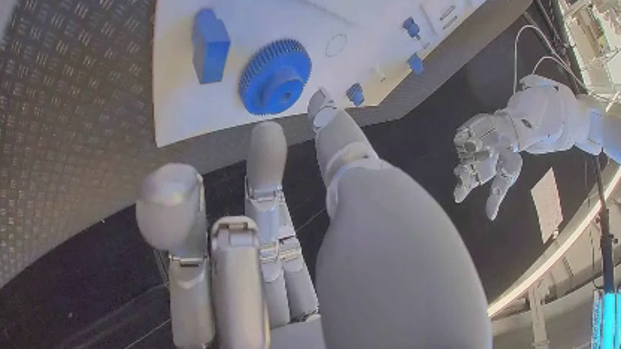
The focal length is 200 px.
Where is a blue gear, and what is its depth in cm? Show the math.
Location: (278, 73)
Opposite edges: (256, 113), (293, 40)
Size in pixels = √((293 − 256)² + (113 − 40)²) = 82 px
Real size ≈ 5.4 cm
Depth = focal length × real size / size in pixels = 200 × 5.4 / 82 = 13.2 cm
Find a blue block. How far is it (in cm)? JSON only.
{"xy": [211, 41], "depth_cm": 6.9}
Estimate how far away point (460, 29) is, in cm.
27.1
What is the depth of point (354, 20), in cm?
13.6
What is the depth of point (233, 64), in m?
0.116
